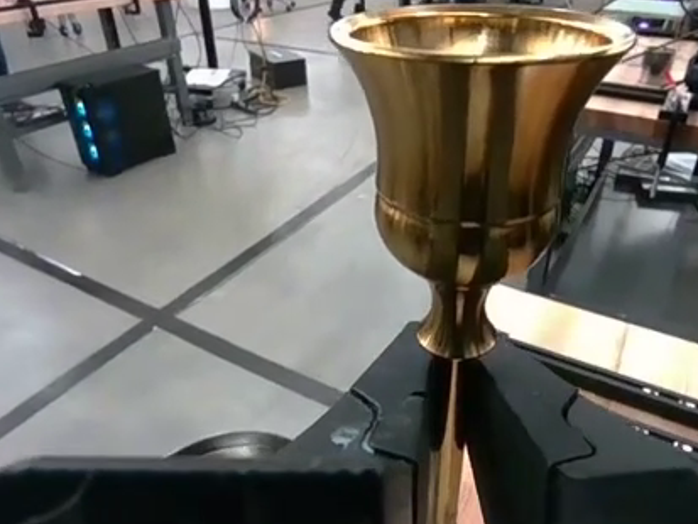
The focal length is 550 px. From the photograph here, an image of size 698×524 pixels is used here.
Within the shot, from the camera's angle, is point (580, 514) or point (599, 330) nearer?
point (580, 514)

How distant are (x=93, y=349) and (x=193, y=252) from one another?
613 millimetres

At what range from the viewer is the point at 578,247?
224.3cm

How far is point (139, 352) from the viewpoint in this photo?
1865 millimetres

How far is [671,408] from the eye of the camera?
0.482 metres

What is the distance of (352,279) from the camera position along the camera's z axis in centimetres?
218.3

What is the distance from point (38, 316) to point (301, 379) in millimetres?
1024

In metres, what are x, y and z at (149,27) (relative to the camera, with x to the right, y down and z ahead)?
(-1.266, -1.500, 3.611)

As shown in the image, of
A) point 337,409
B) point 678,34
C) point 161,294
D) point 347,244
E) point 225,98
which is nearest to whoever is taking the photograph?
point 337,409

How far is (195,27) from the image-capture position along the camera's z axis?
4.169m

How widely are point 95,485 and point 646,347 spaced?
2.100 feet

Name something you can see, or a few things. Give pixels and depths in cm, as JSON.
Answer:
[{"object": "tall slim gold holder", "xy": [472, 142], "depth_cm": 6.8}]

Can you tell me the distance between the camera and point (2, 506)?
37 mm

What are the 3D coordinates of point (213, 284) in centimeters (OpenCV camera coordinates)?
(-51.8, 8.9, 217.9)

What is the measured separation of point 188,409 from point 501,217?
170.9cm

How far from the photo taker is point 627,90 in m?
1.343

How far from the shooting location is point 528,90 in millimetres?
65

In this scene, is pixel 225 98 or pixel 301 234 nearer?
pixel 301 234
